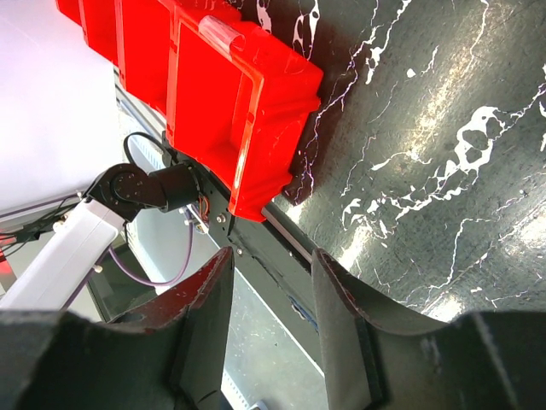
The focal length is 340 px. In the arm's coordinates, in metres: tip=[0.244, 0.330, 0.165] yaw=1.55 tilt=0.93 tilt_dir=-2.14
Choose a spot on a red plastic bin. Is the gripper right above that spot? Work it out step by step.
Red plastic bin: at (241, 98)
Where the gripper would land: (432, 174)
Offset right in the picture ≈ -0.218 m
Offset up in the picture ≈ 0.034 m
Picture right, in the arm's axes = (cos(yaw), sin(yaw)) = (cos(1.55), sin(1.55)) = (0.021, 1.000)
Picture up, in the arm's axes = (-sin(yaw), cos(yaw)) = (-1.000, 0.021)
Move = offset right * picture right + offset up * picture up = -0.218 * (0.021, 1.000) + 0.034 * (-1.000, 0.021) = (-0.039, -0.217) m
New position = tip + move = (0.244, 0.330) + (-0.039, -0.217) = (0.205, 0.113) m
Distance to move = sqrt((-0.039)^2 + (-0.217)^2) = 0.220 m
Lined up (within 0.02 m)? 0.220 >= 0.02, so no
